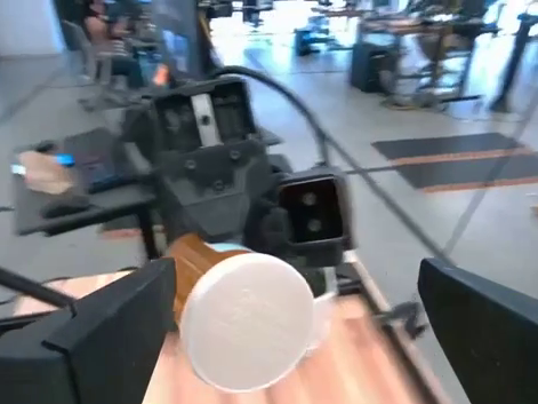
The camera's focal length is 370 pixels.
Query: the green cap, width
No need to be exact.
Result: I don't see a green cap.
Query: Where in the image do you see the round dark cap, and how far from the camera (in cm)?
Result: I can't tell, because I don't see any round dark cap.
Query: To grasp the cap, what opening width is needed? No need to be exact.
Result: Maybe 4 cm.
